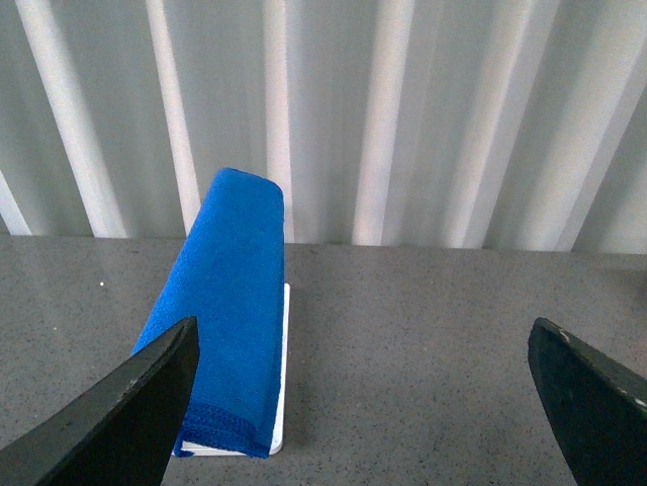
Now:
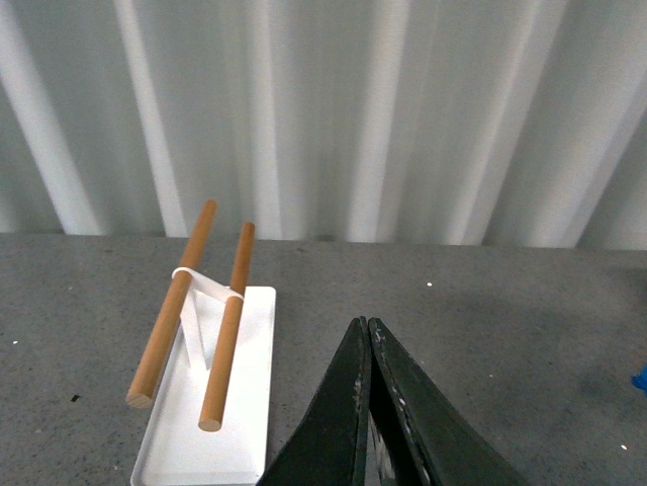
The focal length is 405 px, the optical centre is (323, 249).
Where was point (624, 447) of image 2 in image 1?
hidden
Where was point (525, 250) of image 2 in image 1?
[522, 253]
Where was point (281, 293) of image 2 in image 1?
[294, 288]
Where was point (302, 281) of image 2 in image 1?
[314, 279]
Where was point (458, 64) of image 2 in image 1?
[456, 80]
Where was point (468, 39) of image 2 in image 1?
[464, 59]
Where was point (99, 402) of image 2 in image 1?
hidden
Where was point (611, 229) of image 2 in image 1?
[604, 233]
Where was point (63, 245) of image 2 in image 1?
[93, 246]
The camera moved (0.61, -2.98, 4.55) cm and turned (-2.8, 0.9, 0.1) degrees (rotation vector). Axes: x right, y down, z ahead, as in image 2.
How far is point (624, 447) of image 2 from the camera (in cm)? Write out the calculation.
Same point in image 1: hidden, so can't triangulate
Depth ≈ 38.1 cm
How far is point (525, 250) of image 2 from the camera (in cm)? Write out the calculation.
Same point in image 1: (522, 253)
Lens distortion: small
Without the rotation = (522, 253) rotated by (2.8, -0.9, -0.1) degrees = (514, 233)
Disparity in y = 233 − 250 = -17 px
Pixels from centre = 233 − 249 = -16 px
Depth = (focal length × move down − pixels from centre × move ahead) ÷ disparity = (405 × (-2.98) − (-16) × 4.55) ÷ (-17) = (-1206.9 − (-72.8)) ÷ (-17) = -1134.1 ÷ (-17) = 66.7 cm
